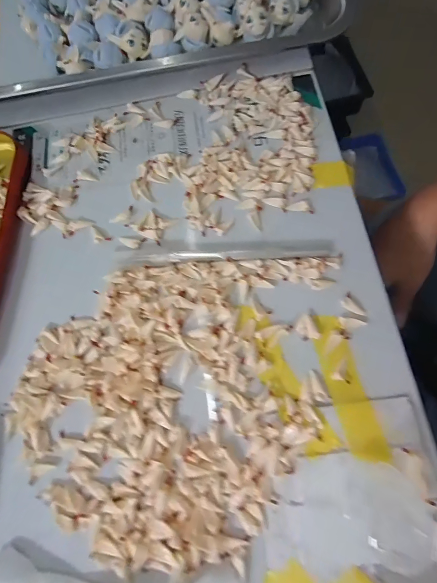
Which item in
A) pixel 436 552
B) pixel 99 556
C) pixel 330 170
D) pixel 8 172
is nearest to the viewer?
pixel 436 552

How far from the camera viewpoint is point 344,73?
0.883 meters

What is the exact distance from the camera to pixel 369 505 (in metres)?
0.172

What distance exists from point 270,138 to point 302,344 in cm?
15.3

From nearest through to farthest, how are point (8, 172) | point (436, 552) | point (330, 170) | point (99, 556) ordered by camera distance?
point (436, 552)
point (99, 556)
point (330, 170)
point (8, 172)

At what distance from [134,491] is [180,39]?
0.314 meters

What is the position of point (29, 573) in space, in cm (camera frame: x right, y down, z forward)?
(-9.4, 14.0, 19.5)

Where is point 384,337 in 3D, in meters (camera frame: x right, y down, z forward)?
(0.101, 0.026, 0.195)

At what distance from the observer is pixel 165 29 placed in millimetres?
252

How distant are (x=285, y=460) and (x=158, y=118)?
0.251 metres

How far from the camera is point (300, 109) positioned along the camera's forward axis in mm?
236

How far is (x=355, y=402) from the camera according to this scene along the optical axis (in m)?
0.189

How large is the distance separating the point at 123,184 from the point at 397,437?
24.0 centimetres

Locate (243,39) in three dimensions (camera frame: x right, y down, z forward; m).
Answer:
(0.022, -0.208, 0.249)

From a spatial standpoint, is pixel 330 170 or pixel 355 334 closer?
pixel 355 334

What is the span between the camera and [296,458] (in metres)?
0.186

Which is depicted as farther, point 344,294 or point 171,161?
point 171,161

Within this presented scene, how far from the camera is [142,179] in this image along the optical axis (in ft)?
0.800

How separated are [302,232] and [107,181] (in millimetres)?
150

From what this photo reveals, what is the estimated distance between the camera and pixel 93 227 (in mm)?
242

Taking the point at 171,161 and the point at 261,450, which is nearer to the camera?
the point at 261,450

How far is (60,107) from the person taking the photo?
275mm

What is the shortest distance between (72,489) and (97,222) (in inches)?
6.45
